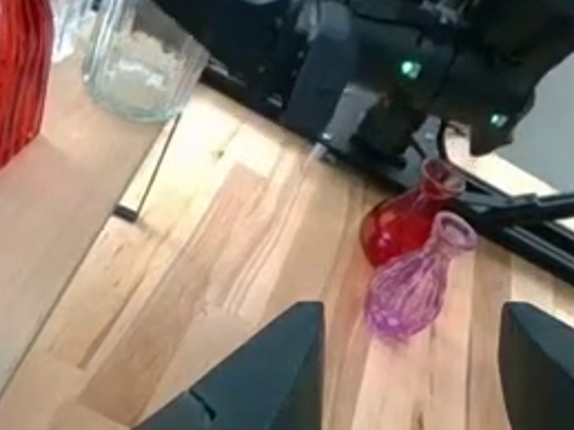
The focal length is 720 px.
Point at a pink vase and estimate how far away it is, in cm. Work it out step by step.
Pixel: (408, 280)
Edges: (372, 328), (471, 229)
Apparent span = sqrt((471 - 372)^2 + (328 - 229)^2) = 140 px
True span: about 11.3 cm
Depth = focal length * true span / apparent span = 720 * 11.3 / 140 = 58.1 cm
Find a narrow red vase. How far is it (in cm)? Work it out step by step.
Pixel: (400, 218)
Edges: (366, 254), (457, 173)
Apparent span = sqrt((457 - 366)^2 + (254 - 173)^2) = 122 px
True span: about 10.7 cm
Depth = focal length * true span / apparent span = 720 * 10.7 / 122 = 63.1 cm
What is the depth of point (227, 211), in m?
0.600
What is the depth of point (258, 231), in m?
0.600
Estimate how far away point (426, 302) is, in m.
0.559
